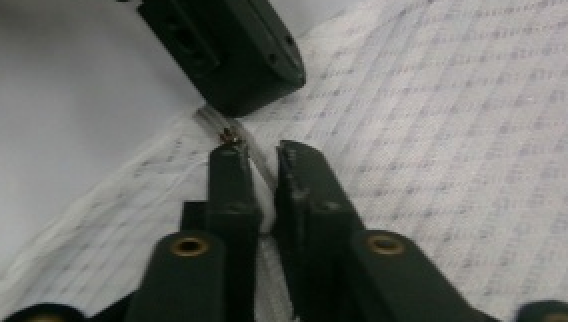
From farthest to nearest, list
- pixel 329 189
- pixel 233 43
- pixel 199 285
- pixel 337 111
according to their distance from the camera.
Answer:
pixel 337 111 → pixel 233 43 → pixel 329 189 → pixel 199 285

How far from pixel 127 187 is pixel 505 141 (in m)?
0.102

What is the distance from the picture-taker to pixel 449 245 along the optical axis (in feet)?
0.342

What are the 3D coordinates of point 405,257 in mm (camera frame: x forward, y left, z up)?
(67, -18, -14)

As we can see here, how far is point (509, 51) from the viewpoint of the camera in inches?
4.71

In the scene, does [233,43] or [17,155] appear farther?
[17,155]

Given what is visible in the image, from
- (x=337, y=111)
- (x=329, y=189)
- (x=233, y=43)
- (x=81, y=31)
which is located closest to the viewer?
(x=329, y=189)

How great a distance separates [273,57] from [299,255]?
0.170ft

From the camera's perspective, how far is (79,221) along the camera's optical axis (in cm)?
12.5

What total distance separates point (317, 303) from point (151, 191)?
0.209ft

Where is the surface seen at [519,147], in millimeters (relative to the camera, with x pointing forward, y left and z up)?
(110, -56, 3)

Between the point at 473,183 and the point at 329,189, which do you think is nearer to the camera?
the point at 329,189

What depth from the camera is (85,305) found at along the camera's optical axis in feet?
0.328

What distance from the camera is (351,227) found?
0.243 feet

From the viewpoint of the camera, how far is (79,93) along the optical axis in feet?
0.480

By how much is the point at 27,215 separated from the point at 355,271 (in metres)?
0.113

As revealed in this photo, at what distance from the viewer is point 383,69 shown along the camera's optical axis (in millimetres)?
125

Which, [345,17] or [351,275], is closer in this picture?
[351,275]

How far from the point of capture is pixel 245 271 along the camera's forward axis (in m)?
0.073

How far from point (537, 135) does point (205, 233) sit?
0.280ft

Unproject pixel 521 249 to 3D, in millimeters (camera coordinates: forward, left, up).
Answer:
(101, -52, -20)

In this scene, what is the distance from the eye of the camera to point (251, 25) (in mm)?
102

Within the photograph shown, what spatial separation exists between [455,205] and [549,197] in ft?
0.065
